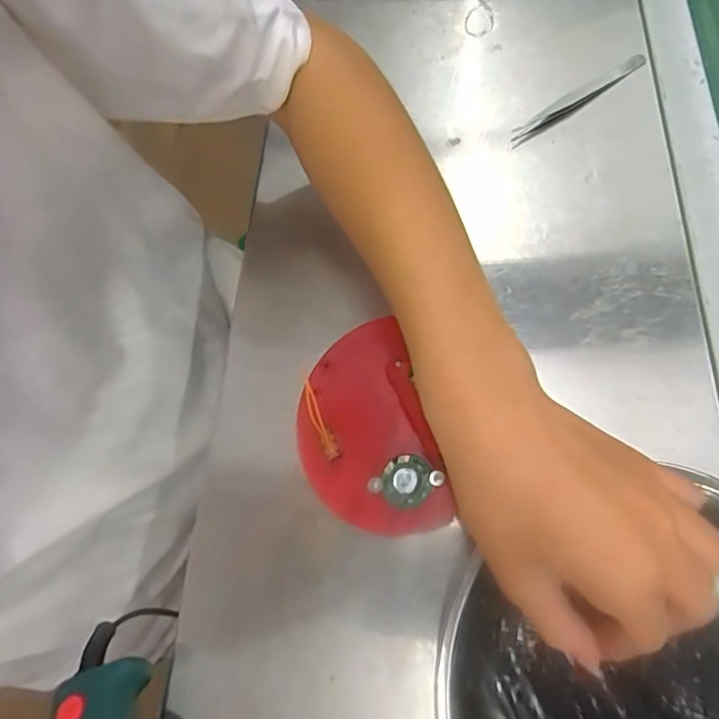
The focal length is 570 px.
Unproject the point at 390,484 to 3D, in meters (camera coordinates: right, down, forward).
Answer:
(0.020, 0.065, 0.332)

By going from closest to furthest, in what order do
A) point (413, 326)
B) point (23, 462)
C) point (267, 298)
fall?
point (413, 326), point (23, 462), point (267, 298)

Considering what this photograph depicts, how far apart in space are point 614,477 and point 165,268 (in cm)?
36.7

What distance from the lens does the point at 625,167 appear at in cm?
36.6

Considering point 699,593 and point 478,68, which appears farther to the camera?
point 478,68

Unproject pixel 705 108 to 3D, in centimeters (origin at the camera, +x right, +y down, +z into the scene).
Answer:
(25.9, -18.8, 37.1)

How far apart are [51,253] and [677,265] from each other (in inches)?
14.80

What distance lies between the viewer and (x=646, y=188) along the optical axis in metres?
0.357

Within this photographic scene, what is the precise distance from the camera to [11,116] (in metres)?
0.285

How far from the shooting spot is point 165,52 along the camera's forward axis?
258 millimetres

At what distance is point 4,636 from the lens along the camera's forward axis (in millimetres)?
417

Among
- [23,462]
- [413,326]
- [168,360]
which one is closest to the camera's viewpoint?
[413,326]

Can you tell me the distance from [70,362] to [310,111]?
0.680 ft

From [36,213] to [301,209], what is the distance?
200mm

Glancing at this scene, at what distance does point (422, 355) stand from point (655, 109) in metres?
0.288

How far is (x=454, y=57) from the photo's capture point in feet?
1.387

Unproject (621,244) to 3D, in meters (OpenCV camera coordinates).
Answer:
(0.174, -0.077, 0.350)

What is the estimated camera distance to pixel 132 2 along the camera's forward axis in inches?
9.33

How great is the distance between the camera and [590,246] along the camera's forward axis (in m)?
0.357

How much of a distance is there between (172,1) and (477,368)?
208 millimetres

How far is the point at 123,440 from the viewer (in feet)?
1.335

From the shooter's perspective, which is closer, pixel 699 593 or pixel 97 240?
pixel 699 593

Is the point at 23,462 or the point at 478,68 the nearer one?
the point at 23,462
